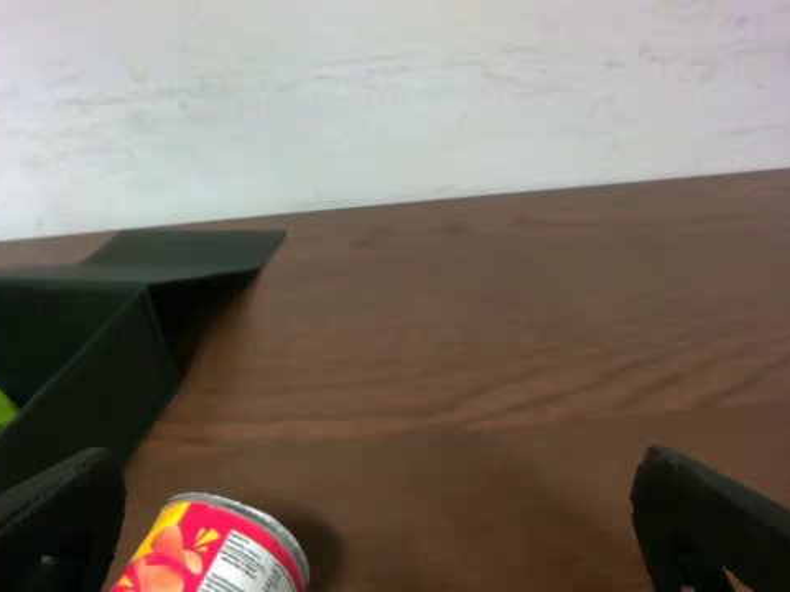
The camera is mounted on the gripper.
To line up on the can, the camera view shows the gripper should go down.
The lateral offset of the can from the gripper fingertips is 2 in left.
